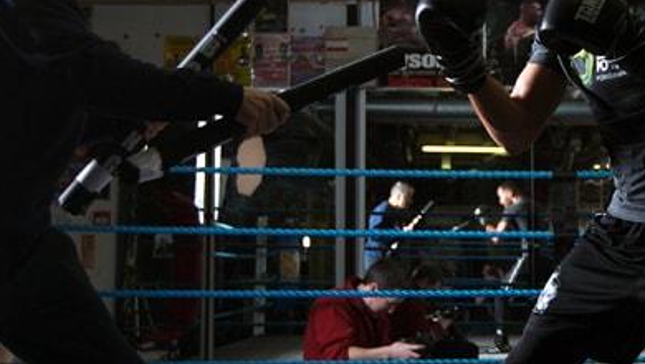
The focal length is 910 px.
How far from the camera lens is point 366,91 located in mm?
5679

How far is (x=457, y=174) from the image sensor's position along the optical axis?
3.00 metres

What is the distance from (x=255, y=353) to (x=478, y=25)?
408 cm

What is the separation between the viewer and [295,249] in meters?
4.93

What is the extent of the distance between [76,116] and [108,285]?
11.1 feet

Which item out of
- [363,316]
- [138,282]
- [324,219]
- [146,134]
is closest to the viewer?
[146,134]

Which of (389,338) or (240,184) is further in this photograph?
(240,184)

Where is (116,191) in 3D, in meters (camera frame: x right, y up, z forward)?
(-1.13, -0.05, 5.06)

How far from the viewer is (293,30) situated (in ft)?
18.7

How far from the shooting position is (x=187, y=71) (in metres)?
1.49

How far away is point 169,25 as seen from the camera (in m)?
5.59

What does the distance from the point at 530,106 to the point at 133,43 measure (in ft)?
13.2

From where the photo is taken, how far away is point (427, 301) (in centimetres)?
439

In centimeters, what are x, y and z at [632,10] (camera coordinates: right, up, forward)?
(55, 30, 159)

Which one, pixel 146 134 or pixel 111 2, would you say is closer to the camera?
pixel 146 134

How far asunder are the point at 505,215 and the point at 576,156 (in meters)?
2.56

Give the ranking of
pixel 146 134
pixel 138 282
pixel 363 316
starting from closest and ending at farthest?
pixel 146 134
pixel 363 316
pixel 138 282

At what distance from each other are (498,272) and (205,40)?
5.26 metres

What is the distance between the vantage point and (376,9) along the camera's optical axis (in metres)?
5.73

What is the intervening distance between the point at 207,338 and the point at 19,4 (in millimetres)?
3437

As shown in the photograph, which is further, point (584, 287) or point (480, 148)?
point (480, 148)

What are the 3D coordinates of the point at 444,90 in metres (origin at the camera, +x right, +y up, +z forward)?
(0.76, 0.57, 5.65)

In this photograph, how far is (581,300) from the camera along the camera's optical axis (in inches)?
68.6
